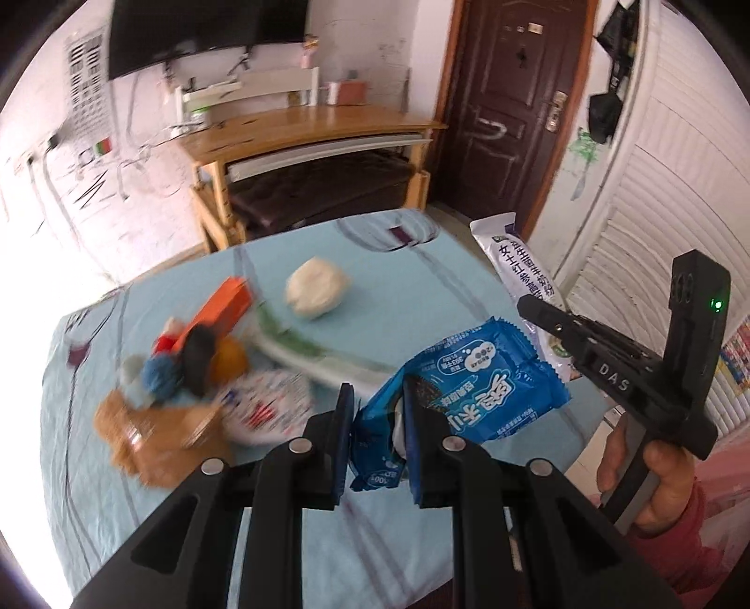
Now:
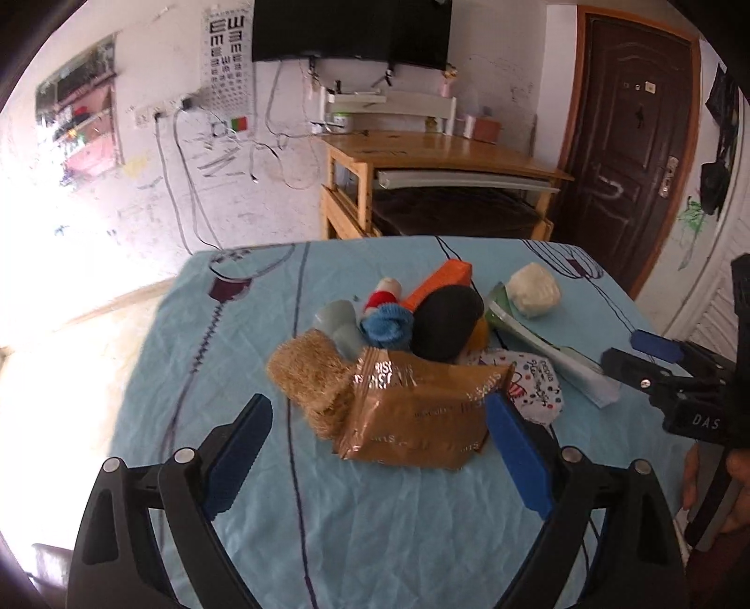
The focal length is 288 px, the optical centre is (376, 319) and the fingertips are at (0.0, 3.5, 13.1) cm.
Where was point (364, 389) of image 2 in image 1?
[130, 441]
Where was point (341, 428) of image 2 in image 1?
[136, 467]
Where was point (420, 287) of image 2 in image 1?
[191, 323]
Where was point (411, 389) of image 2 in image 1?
[145, 444]
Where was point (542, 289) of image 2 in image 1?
[316, 289]
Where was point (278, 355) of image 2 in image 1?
[96, 417]
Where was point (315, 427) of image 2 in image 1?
[123, 468]
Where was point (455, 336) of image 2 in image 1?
[198, 377]
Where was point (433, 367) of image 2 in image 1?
[171, 415]
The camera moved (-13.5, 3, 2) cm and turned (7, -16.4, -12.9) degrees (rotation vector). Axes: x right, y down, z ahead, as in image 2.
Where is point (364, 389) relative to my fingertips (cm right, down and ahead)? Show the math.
In image 1: (130, 441)
Lens distortion: too large to triangulate
Depth: about 14.1 cm
Right of the camera = (x - centre x) * depth / focal length = (364 - 376) * 14.1 / 288 = -0.6 cm
Down from the camera = (y - centre y) * depth / focal length = (389 - 319) * 14.1 / 288 = 3.4 cm
From the fingertips = (right, down, depth) - fingertips = (-0.6, 3.4, 14.1) - (0.0, 3.5, 13.1) = (-0.6, -0.1, 1.0) cm
Between the fingers? maybe
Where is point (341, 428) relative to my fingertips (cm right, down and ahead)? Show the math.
In image 1: (136, 467)
Lens distortion: too large to triangulate
Depth: about 14.9 cm
Right of the camera: about -1.9 cm
Down from the camera: about 6.0 cm
From the fingertips = (right, down, depth) - fingertips = (-1.9, 6.0, 14.9) - (0.0, 3.5, 13.1) = (-1.9, 2.5, 1.8) cm
Between the fingers? no
